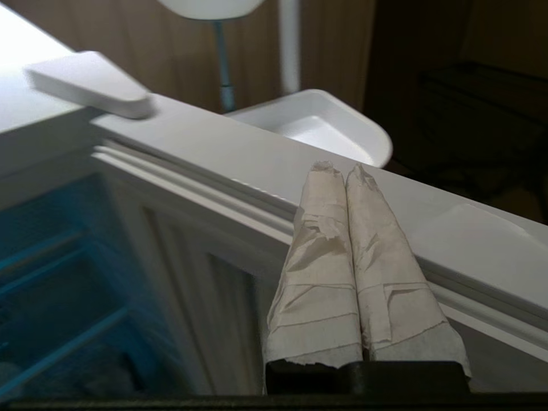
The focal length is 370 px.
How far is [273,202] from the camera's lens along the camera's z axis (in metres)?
0.15

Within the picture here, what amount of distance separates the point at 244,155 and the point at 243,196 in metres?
0.02

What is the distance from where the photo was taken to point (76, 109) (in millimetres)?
200

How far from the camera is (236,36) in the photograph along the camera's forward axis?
2.574 ft

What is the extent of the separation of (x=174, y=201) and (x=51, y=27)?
627 mm

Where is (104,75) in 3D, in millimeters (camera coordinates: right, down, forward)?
(-93, -72, 216)

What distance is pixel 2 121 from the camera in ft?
0.63

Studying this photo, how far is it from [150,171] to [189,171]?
2.2cm

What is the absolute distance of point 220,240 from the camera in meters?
0.17

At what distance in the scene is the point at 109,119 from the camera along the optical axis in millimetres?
200

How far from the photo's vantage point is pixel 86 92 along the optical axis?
20.0 cm

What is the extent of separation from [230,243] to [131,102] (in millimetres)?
91

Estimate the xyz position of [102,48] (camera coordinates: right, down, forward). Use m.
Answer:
(-0.298, -0.274, 0.683)

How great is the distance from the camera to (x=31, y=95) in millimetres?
217

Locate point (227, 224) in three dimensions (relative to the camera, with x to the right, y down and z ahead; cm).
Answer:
(-1.8, 0.8, 15.3)

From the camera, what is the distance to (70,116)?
20.0 cm
